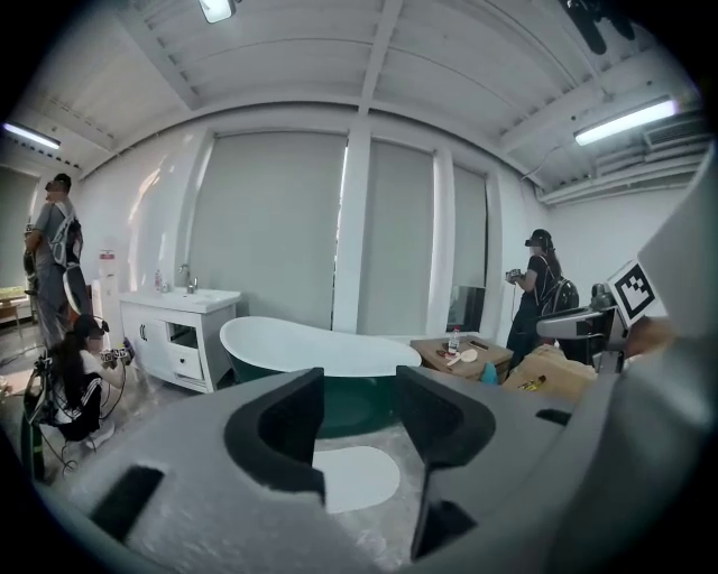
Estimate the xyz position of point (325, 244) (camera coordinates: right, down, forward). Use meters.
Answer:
(-0.307, -0.380, 1.505)

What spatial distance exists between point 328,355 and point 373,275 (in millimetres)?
841

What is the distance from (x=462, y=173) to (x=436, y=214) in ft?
2.804

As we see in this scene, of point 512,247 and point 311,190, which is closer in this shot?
point 311,190

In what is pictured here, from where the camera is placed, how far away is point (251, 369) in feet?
2.128

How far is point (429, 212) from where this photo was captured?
1688mm

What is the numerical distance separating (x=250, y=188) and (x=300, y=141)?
701 mm

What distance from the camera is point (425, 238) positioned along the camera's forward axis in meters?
1.701

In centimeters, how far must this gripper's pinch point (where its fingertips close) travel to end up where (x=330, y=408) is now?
92.3

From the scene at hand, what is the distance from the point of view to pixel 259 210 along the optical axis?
137.5 centimetres

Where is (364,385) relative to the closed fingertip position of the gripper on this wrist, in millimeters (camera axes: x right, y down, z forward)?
(15, 454, 687)

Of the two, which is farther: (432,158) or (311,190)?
(432,158)

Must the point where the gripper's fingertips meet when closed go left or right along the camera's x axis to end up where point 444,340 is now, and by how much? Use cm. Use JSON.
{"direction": "right", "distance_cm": 72.9}

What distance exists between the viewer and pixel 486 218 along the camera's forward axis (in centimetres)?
186.6

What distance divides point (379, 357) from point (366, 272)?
774 millimetres

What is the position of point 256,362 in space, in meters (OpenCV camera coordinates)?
(-0.469, 0.348, 0.664)

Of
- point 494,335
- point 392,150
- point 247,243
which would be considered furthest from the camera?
point 494,335

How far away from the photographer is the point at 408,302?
171.9 cm

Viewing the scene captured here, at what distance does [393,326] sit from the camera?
5.600ft

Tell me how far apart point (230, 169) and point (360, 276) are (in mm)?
1758

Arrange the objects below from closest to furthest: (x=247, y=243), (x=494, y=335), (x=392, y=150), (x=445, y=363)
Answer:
(x=445, y=363) → (x=247, y=243) → (x=392, y=150) → (x=494, y=335)

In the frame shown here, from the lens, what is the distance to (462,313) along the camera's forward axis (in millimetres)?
2049

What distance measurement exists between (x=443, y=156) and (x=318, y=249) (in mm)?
1732

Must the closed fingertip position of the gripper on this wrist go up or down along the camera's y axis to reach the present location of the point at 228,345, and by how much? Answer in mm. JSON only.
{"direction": "down", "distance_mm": 241}

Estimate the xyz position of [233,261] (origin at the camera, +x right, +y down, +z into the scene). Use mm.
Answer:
(-1175, -232, 1366)

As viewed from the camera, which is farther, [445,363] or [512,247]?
[512,247]

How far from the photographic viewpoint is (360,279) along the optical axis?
160.8 cm
